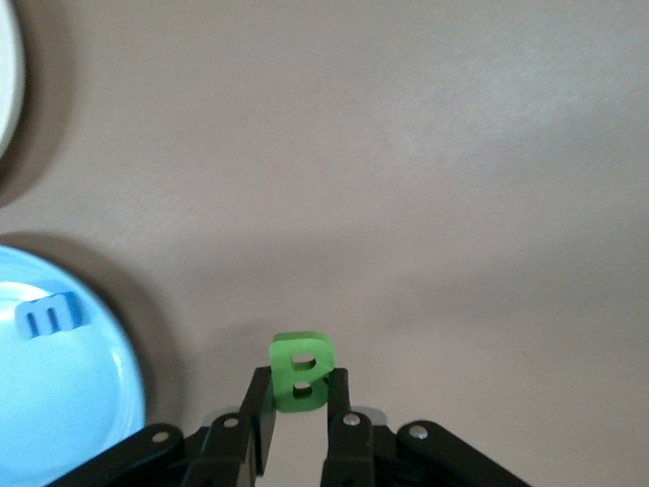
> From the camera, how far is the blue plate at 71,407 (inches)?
~10.3 inches
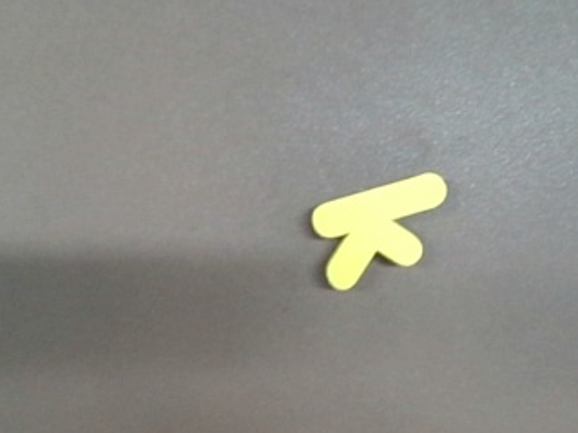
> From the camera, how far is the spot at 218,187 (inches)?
~7.1 inches
